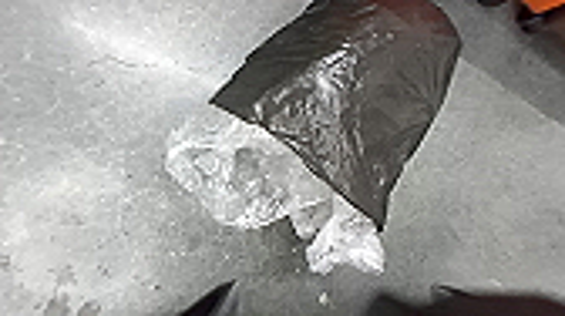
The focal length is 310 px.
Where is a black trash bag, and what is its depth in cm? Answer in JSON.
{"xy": [341, 85], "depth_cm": 33.9}
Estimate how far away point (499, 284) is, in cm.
79.0
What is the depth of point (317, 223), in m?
0.404
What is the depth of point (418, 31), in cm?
38.7
